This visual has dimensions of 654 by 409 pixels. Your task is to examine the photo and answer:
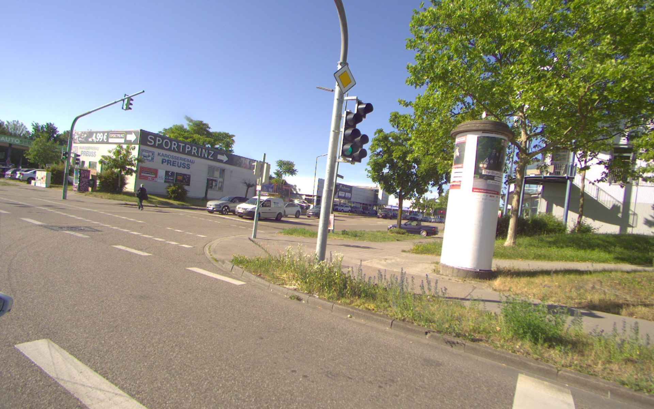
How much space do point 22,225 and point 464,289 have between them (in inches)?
503

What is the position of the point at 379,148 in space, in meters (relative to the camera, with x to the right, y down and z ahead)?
(3.75, -4.61, 24.55)

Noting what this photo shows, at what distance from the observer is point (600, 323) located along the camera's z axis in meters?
5.96

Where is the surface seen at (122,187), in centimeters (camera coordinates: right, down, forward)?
(-1923, -233, 3138)

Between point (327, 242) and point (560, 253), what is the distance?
11.9m

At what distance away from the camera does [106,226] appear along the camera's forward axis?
1250cm

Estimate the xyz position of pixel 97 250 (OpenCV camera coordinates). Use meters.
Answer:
(-5.40, 0.82, 7.87)

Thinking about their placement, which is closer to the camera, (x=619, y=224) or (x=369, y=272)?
(x=369, y=272)

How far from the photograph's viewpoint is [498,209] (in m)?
9.12

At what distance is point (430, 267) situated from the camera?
33.7 ft

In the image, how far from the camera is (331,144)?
655cm

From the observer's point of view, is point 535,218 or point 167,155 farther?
point 167,155

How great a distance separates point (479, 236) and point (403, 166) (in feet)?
53.5

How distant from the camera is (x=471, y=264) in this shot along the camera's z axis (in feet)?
29.5

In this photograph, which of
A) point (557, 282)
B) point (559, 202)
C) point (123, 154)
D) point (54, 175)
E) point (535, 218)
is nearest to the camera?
point (557, 282)

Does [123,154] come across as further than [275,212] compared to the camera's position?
Yes

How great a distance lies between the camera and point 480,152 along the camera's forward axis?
29.3ft

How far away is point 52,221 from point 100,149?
98.8ft

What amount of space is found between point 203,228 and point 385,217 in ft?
176

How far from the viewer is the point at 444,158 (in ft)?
63.0

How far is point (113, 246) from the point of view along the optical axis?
8548 mm

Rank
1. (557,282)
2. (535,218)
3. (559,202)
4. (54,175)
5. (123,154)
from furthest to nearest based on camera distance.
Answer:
(54,175) → (123,154) → (559,202) → (535,218) → (557,282)

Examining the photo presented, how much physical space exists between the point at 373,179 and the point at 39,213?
62.0 ft
